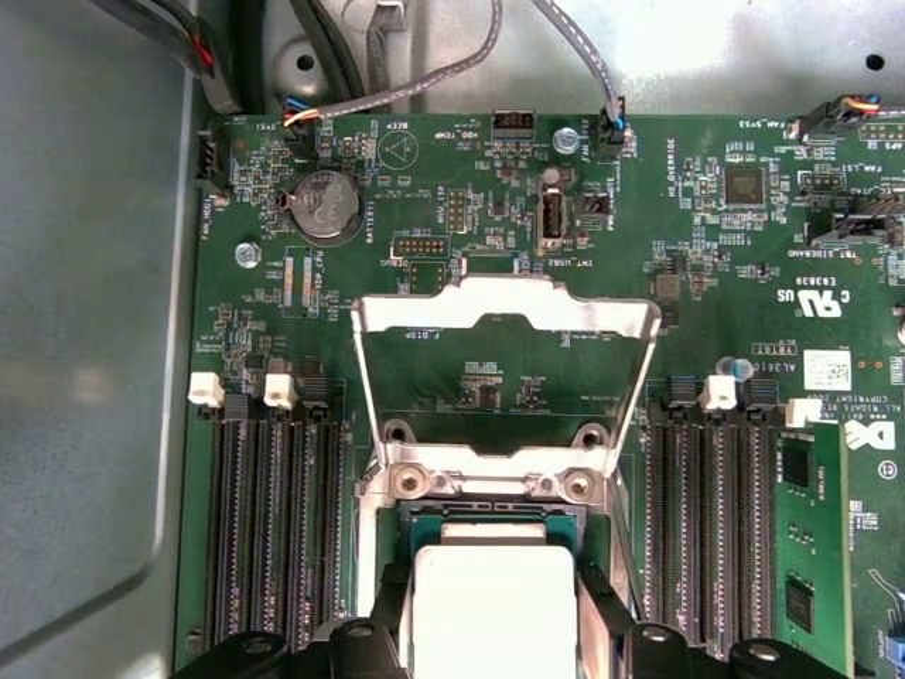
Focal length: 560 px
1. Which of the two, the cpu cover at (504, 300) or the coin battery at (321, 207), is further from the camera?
The coin battery
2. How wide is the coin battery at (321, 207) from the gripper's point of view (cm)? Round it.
2 cm
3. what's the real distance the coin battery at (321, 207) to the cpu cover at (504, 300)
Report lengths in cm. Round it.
8 cm
